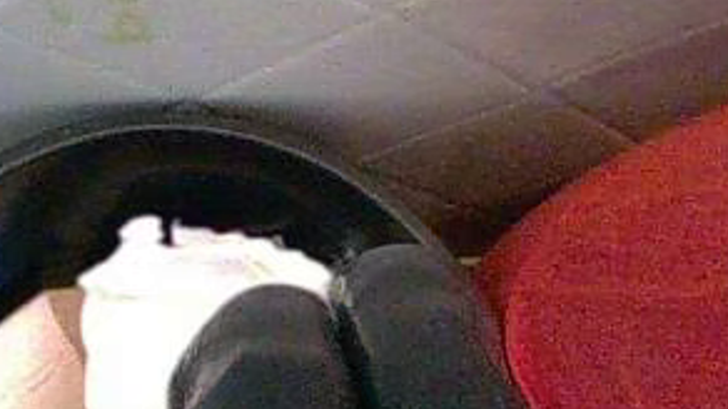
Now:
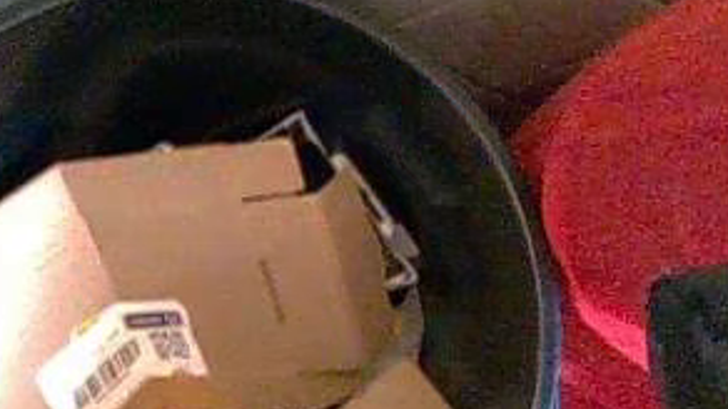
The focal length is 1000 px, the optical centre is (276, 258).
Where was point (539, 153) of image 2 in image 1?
[504, 289]
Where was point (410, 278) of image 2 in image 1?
hidden
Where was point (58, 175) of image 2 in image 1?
[46, 302]
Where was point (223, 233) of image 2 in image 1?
hidden
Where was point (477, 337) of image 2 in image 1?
out of view
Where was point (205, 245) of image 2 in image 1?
hidden
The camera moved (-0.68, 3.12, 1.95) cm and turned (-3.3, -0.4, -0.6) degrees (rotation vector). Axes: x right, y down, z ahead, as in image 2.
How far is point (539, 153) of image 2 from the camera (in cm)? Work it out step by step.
In image 1: (504, 289)
Lens distortion: small
Without the rotation = (504, 289) rotated by (3.3, 0.4, 0.6) degrees = (511, 234)
Parallax in y = 234 - 153 = 81 px
Pixels from centre = 234 - 258 = -24 px
Depth = (focal length * move down - pixels from centre * move ahead) / parallax = (1000 * 3.12 - (-24) * 1.95) / 81 = (3120 - (-46.8)) / 81 = 3166.8 / 81 = 39.1 cm
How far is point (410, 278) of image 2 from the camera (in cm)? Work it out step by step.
In image 1: hidden, so can't triangulate
Depth ≈ 50.3 cm
